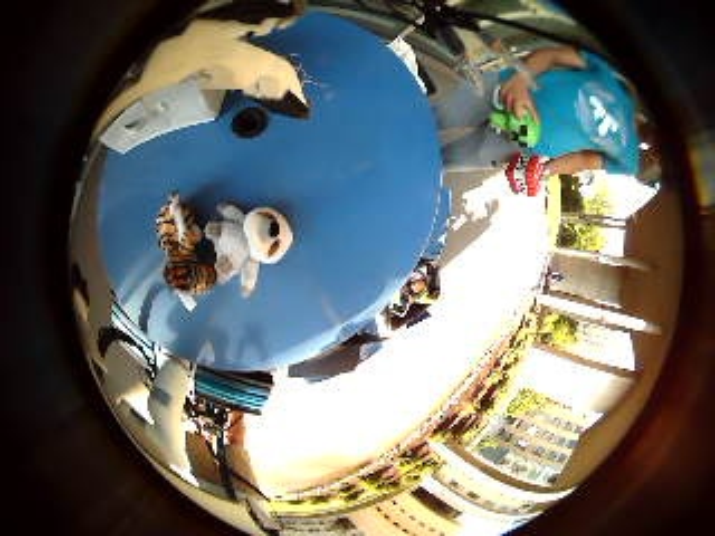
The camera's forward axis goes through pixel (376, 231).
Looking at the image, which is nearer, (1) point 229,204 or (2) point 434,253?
(1) point 229,204

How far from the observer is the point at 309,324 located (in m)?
0.35

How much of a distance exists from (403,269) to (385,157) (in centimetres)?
29.9

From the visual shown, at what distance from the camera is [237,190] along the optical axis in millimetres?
244

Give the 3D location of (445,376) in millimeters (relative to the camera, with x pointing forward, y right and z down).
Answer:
(2910, 1577, 2743)

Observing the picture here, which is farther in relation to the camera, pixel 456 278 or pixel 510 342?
pixel 510 342

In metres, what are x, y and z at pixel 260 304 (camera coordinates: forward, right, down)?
(0.291, -0.226, 0.112)

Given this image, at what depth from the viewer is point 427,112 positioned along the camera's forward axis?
1.409 ft

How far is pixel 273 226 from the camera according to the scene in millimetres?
227

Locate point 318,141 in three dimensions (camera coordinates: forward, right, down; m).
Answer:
(0.302, -0.112, -0.222)

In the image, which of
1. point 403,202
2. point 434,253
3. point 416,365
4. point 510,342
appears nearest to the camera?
point 403,202

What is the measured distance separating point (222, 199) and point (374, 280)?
0.37 meters

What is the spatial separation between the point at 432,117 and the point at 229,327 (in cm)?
78.9

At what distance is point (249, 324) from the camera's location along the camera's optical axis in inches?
11.04

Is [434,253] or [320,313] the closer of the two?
[320,313]

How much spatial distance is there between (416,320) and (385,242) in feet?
4.45

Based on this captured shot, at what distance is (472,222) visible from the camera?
2260 mm

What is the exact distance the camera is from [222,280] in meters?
0.23

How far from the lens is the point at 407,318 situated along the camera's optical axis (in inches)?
47.46

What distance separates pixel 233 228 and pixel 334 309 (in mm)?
268

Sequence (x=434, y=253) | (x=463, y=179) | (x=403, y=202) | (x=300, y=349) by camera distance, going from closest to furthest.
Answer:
(x=300, y=349) → (x=403, y=202) → (x=434, y=253) → (x=463, y=179)

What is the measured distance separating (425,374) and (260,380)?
10.130ft

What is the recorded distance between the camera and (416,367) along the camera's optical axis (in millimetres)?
2301
